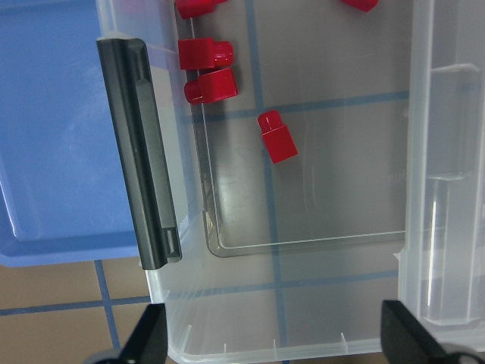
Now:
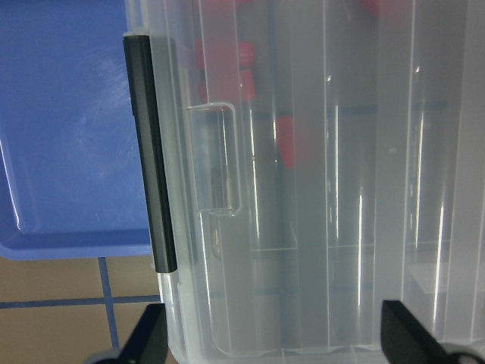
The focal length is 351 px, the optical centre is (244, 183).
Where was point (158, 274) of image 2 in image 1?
[146, 272]
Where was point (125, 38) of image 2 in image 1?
[98, 42]
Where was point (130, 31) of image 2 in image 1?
[103, 35]
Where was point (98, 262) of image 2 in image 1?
[94, 265]
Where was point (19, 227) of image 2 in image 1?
[15, 234]
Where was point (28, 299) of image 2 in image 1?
[28, 305]
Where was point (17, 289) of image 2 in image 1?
[18, 295]
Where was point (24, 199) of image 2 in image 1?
[19, 206]
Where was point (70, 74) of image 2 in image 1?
[57, 82]
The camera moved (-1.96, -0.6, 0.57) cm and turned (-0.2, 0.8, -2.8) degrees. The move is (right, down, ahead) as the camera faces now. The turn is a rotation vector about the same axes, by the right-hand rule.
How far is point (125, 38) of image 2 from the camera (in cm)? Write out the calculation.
In image 1: (98, 42)
Lens distortion: small
Corrected for the turn = (98, 42) rotated by (0.2, -0.8, 2.8) degrees = (99, 33)
Parallax in x = 99 - 125 = -26 px
Pixels from centre = 99 - 244 = -145 px
Depth = (focal length * move right - pixels from centre * move ahead) / parallax = (351 * (-1.96) - (-145) * 0.57) / (-26) = (-687.96 - (-82.65)) / (-26) = -605.31 / (-26) = 23.3 cm
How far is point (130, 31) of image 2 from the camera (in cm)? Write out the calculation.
In image 1: (103, 35)
Lens distortion: small
Corrected for the turn = (103, 35) rotated by (0.2, -0.8, 2.8) degrees = (105, 26)
Parallax in x = 105 - 130 = -25 px
Pixels from centre = 105 - 244 = -139 px
Depth = (focal length * move right - pixels from centre * move ahead) / parallax = (351 * (-1.96) - (-139) * 0.57) / (-25) = (-687.96 - (-79.23)) / (-25) = -608.73 / (-25) = 24.3 cm
